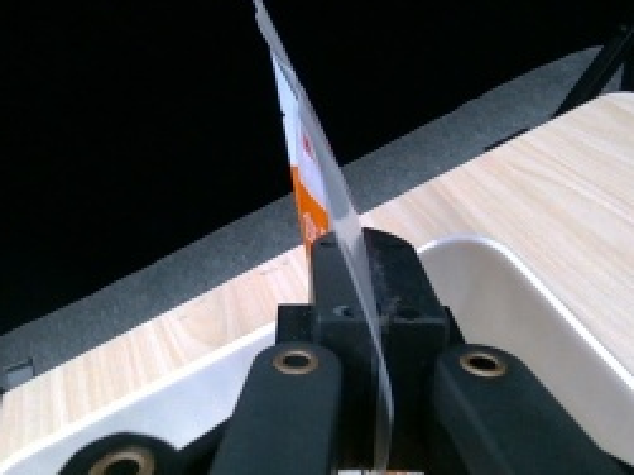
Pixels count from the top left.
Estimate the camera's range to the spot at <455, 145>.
Approximately 50.6 in.
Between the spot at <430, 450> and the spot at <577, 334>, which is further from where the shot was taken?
The spot at <577, 334>.
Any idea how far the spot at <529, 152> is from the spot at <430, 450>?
Approximately 14.0 in.
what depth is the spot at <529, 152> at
Approximately 15.5 in.
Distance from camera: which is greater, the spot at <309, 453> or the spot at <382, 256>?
The spot at <382, 256>.
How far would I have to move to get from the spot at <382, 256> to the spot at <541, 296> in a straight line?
Approximately 5.3 in.
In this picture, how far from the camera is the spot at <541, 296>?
Approximately 8.3 in.
